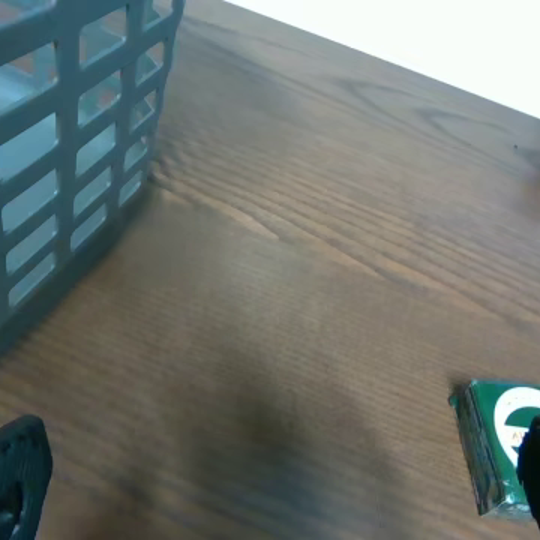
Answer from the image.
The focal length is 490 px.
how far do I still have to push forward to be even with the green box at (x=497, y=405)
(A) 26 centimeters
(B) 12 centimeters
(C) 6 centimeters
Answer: (B) 12 centimeters
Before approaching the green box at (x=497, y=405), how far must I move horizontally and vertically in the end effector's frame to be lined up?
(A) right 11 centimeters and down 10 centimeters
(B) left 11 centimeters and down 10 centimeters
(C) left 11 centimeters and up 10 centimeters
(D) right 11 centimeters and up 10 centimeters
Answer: (A) right 11 centimeters and down 10 centimeters
